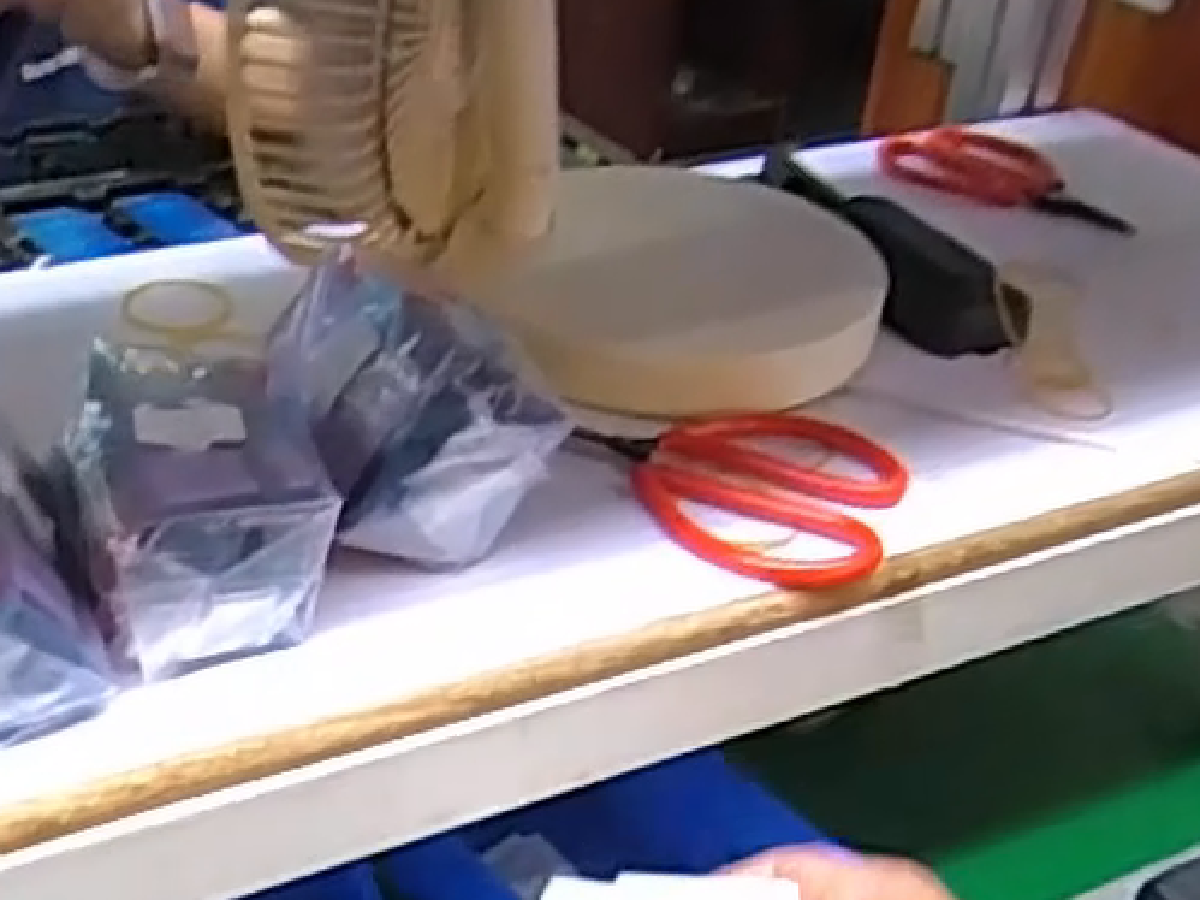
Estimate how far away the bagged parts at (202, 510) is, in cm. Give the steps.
Endpoints: (149, 346), (149, 682)
Actual size ≈ 9.7 cm
Size in pixels = 682 − 346 = 336 px
Focal length ≈ 1580 px
Distance = focal length × actual size / size in pixels = 1580 × 9.7 / 336 = 45.6 cm
